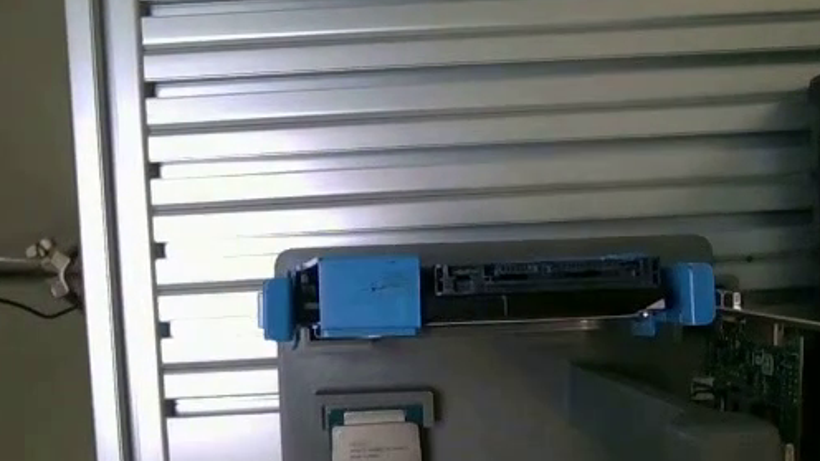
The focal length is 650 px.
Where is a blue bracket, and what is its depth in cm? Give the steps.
Position in the image: (690, 281)
Edge pixels: (670, 267), (674, 323)
Apparent span = √((674 − 670)² + (323 − 267)²) = 56 px
Actual span ≈ 1.5 cm
Depth = focal length × actual span ÷ apparent span = 650 × 1.5 ÷ 56 = 17.4 cm
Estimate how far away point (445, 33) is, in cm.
32.3
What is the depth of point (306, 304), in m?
0.170
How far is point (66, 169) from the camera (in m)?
1.120
